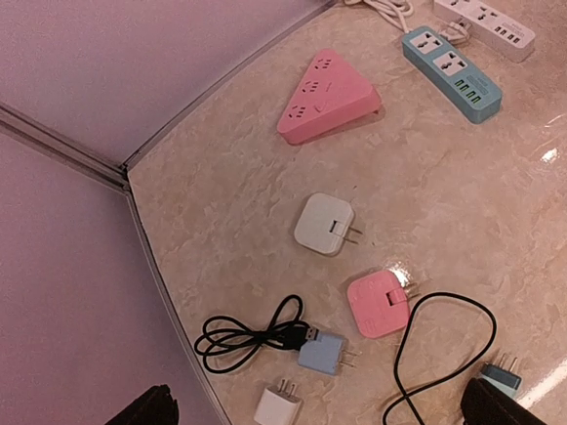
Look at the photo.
Question: Of the white charger near 326,219 and the pink charger near 378,298, which one is farther from the gripper's fingertips?
Answer: the white charger

Question: what move in the camera's directions, left/right, up/down and forward/back, gets the pink charger near 378,298 to where the pink power strip near 333,95 is?
Answer: 4.3 centimeters to the left / 23.9 centimeters up / 5.3 centimeters forward

